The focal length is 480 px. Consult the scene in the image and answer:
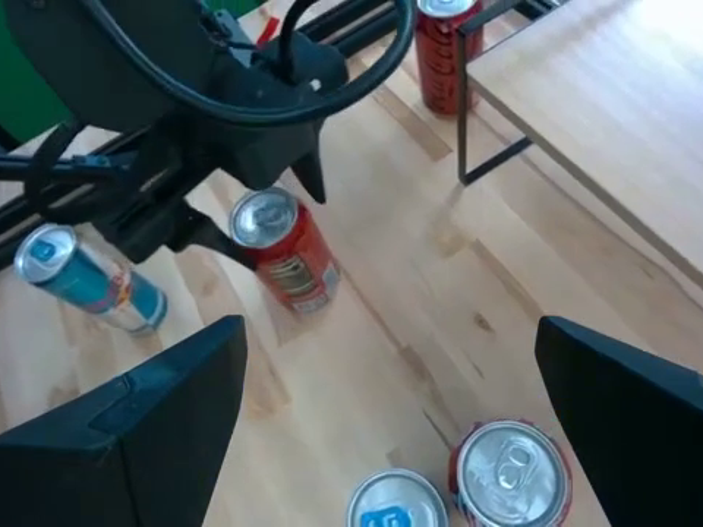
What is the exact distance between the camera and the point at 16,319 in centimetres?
52.6

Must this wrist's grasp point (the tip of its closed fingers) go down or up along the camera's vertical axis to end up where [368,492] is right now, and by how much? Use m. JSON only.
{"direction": "down", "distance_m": 0.101}

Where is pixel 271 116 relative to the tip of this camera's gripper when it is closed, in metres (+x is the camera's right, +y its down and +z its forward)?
(-0.048, -0.083, 0.104)

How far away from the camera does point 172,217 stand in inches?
10.87

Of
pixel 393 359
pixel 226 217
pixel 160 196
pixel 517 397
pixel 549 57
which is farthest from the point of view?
pixel 226 217

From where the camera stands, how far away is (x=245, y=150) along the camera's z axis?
254 mm

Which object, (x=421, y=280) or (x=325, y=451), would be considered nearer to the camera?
(x=325, y=451)

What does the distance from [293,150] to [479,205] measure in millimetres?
248

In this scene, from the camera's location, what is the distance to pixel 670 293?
0.38 meters

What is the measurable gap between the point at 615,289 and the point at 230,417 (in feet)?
1.27

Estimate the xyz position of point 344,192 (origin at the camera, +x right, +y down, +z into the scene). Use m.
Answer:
(-0.007, -0.075, 0.504)

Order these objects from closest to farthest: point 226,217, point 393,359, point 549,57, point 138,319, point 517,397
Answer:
point 549,57, point 517,397, point 393,359, point 138,319, point 226,217

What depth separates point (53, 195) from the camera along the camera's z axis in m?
0.58

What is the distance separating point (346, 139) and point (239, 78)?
11.55 inches

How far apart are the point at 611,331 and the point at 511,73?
0.22 meters

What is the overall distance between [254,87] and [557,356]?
0.20 m

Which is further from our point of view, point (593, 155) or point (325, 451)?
point (325, 451)

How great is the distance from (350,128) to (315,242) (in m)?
0.21

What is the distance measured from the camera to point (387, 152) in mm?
514

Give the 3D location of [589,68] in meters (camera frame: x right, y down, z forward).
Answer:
(0.163, -0.134, 0.322)

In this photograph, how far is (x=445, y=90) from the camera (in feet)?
1.57

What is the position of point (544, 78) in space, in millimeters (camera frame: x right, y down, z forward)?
(133, -128, 327)

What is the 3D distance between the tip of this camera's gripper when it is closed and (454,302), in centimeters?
32.4

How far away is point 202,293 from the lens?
486 millimetres

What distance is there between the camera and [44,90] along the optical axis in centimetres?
141.0

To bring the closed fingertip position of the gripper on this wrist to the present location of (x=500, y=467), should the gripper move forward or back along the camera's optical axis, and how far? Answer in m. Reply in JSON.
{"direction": "forward", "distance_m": 0.138}

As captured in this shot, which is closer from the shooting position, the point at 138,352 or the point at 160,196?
the point at 160,196
